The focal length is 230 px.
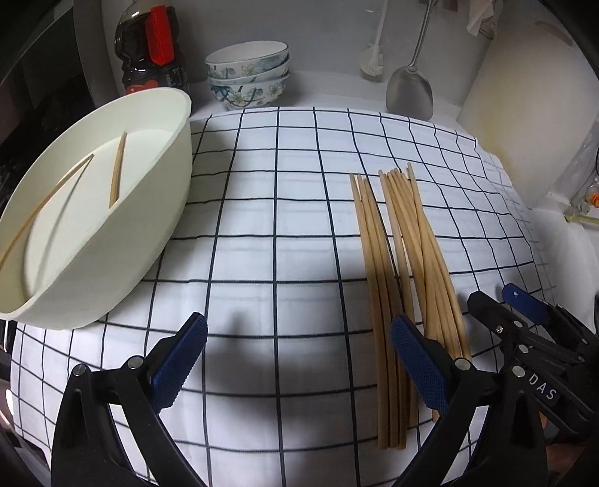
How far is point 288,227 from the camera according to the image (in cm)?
18.5

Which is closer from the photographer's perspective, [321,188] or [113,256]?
[113,256]

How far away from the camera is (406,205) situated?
20.5cm

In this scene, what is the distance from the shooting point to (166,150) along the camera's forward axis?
11.0cm

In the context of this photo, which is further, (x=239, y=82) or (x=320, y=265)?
(x=239, y=82)

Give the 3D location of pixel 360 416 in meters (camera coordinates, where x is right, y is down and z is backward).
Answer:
(0.039, 0.106, -0.115)

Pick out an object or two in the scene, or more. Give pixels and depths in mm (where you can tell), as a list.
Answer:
- metal spatula (410, 94): 267 mm
- dark grid (277, 232): 182 mm
- red label (153, 49)
- pale cutting board (524, 112)
- wide cream bowl (149, 210): 116 mm

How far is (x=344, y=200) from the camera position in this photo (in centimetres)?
20.5

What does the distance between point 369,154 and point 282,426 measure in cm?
27.6

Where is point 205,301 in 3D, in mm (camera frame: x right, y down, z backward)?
(-66, 35, -148)

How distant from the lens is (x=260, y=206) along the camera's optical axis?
194 mm

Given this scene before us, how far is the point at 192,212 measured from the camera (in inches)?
7.32

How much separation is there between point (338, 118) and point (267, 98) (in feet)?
0.324

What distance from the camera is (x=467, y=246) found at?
19.2 centimetres

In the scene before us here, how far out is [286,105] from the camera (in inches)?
12.15

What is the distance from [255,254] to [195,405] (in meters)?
0.117

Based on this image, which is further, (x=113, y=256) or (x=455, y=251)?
(x=455, y=251)

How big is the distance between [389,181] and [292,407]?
8.76 inches
